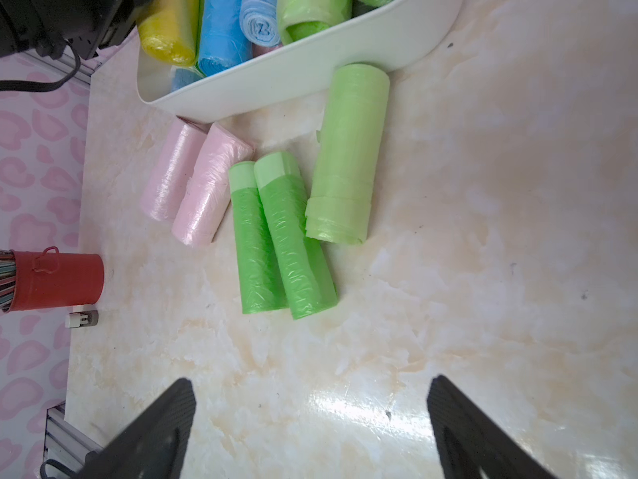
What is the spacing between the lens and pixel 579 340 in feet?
0.578

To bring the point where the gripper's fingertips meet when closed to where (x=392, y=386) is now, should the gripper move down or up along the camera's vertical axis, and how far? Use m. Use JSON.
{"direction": "down", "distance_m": 0.063}

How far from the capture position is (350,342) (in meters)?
0.246

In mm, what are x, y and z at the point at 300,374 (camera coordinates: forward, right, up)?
(269, -20, -127)

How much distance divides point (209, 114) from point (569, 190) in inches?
13.85

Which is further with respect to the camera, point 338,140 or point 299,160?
point 299,160

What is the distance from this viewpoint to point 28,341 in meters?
0.538

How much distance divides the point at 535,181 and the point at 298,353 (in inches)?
9.36

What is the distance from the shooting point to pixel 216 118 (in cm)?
33.9

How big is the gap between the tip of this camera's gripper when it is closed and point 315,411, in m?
0.192

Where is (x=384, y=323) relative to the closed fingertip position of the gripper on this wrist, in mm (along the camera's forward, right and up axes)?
(139, 60, -17)

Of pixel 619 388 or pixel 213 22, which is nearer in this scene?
pixel 619 388

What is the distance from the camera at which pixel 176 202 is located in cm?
34.0

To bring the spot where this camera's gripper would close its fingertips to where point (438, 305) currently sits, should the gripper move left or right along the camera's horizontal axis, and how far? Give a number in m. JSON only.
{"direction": "right", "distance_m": 0.097}

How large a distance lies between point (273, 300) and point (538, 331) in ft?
0.668

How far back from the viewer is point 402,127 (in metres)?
0.241

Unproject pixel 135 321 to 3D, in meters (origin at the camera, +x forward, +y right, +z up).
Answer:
(0.421, -0.301, -0.124)

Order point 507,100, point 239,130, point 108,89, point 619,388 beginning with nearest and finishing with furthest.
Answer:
point 619,388, point 507,100, point 239,130, point 108,89

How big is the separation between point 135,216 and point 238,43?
34.1 cm

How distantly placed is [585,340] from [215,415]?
1.163 feet

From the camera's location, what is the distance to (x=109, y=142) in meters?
0.522

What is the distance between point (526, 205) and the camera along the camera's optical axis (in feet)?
0.640

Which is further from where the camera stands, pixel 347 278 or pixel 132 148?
pixel 132 148

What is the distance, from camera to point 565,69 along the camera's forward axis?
0.192 meters

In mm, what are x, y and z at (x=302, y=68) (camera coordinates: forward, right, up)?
(234, -16, 139)

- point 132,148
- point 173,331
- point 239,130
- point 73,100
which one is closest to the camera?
point 239,130

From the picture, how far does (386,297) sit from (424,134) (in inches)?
5.23
